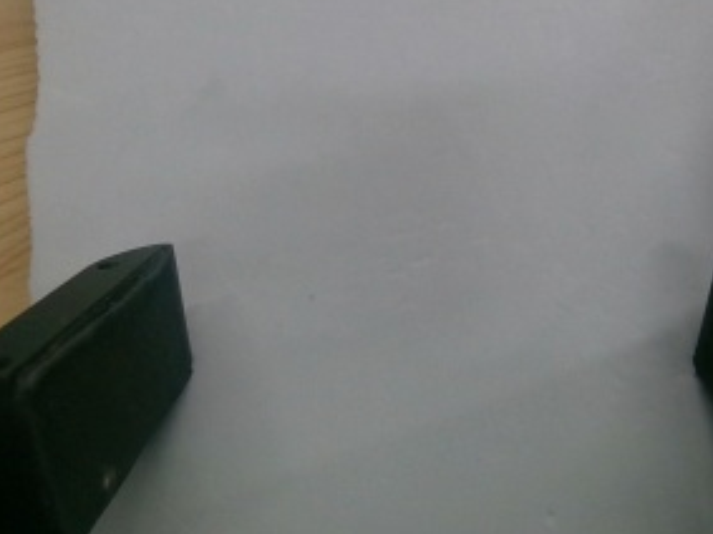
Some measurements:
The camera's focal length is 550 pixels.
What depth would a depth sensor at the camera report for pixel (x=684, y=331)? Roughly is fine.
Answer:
About 10 centimeters
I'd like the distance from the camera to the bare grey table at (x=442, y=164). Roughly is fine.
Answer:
About 13 centimeters
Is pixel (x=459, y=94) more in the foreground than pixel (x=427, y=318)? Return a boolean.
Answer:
False
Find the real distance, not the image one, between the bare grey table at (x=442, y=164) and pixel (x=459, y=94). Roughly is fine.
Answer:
About 2 centimeters
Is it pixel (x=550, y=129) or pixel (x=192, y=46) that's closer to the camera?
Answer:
Pixel (x=550, y=129)
